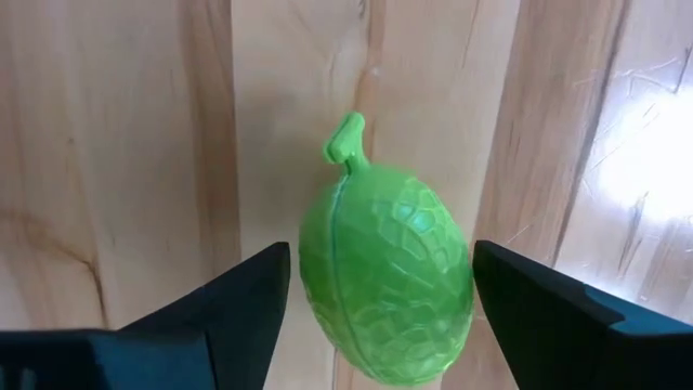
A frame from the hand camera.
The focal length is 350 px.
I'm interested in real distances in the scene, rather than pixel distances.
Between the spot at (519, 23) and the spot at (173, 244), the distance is 13.4 cm.
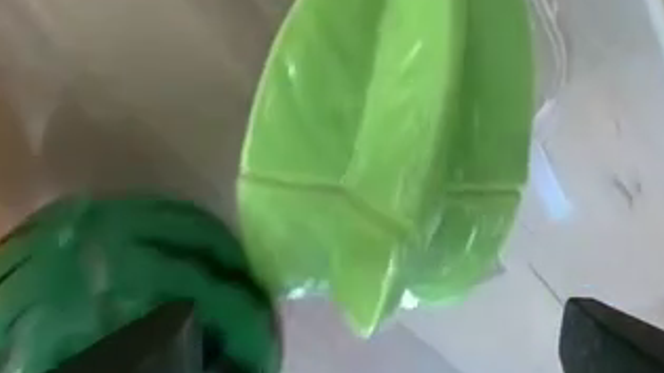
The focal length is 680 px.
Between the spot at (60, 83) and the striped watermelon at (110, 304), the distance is 5.2 cm.
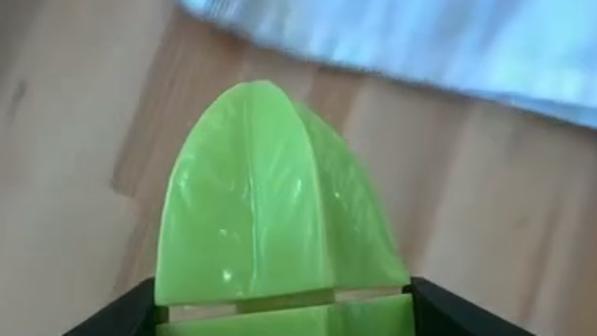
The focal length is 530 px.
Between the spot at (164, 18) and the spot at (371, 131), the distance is 8.7 cm.
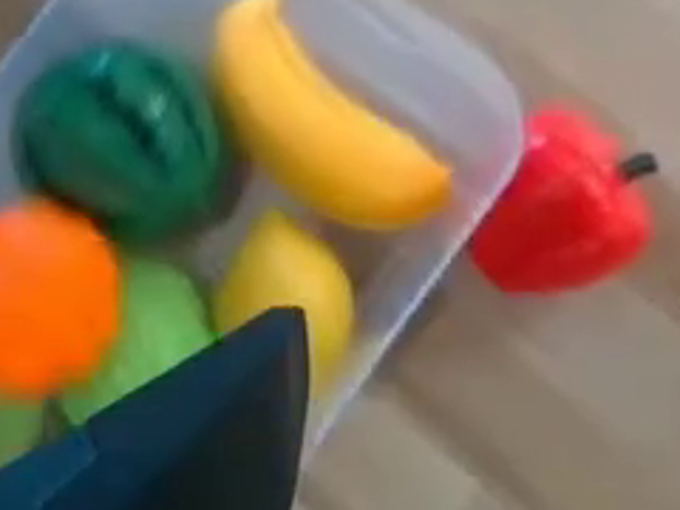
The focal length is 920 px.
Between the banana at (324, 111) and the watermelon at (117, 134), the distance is 6.6 cm.
